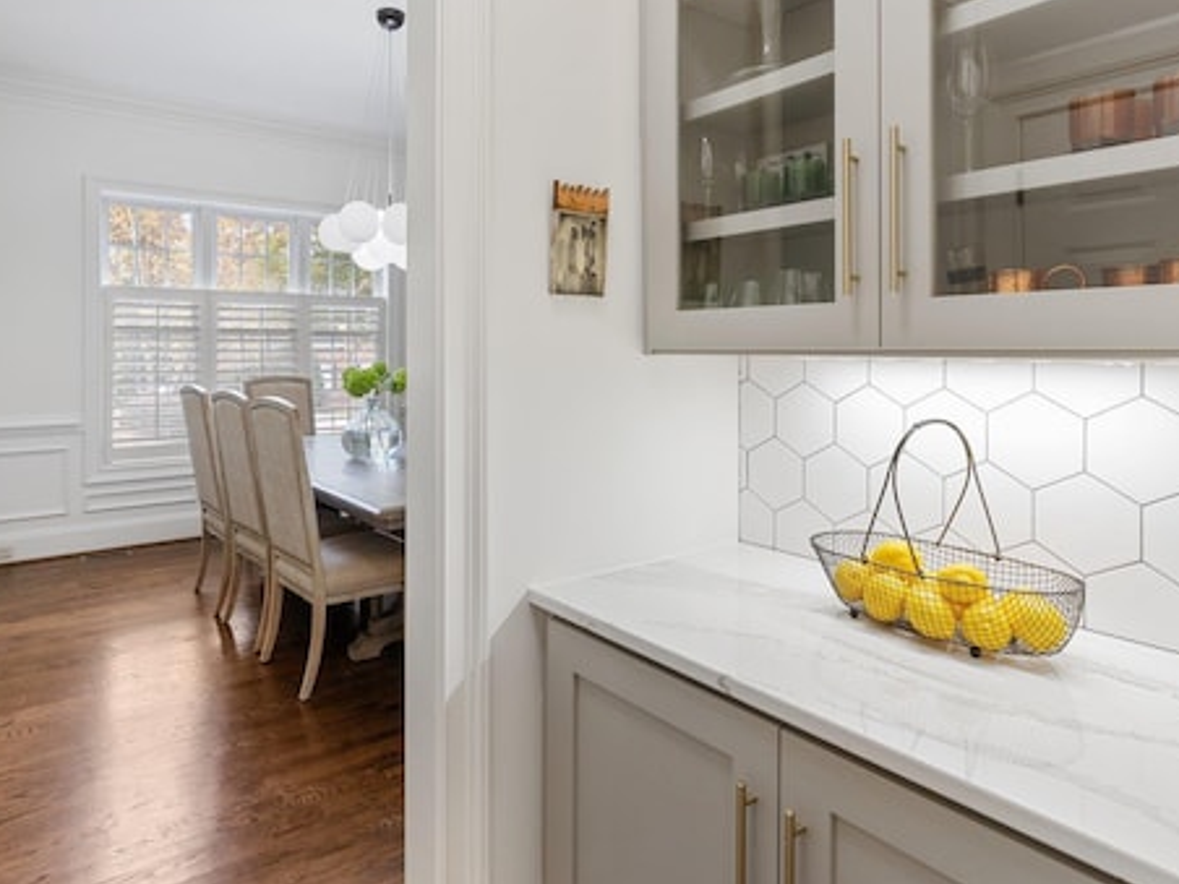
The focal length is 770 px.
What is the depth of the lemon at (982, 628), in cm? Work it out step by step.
Endpoints: (987, 597), (987, 652)
Actual size ~ 7.5 cm
Size in the image = 652 - 597 = 55 px
Depth = focal length * actual size / size in the image = 770 * 7.5 / 55 = 105.0 cm
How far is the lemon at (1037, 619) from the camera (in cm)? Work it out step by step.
Endpoints: (1008, 622), (1069, 622)
Actual size ~ 8.1 cm
Size in the image = 1069 - 1008 = 61 px
Depth = focal length * actual size / size in the image = 770 * 8.1 / 61 = 102.2 cm
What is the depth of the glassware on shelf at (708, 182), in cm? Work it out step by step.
Endpoints: (706, 137), (707, 217)
Actual size ~ 14.3 cm
Size in the image = sqrt((707 - 706)**2 + (217 - 137)**2) = 80 px
Depth = focal length * actual size / size in the image = 770 * 14.3 / 80 = 137.6 cm
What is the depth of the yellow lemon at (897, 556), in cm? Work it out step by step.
Endpoints: (868, 554), (920, 566)
Actual size ~ 8.3 cm
Size in the image = sqrt((920 - 868)**2 + (566 - 554)**2) = 53 px
Depth = focal length * actual size / size in the image = 770 * 8.3 / 53 = 120.6 cm
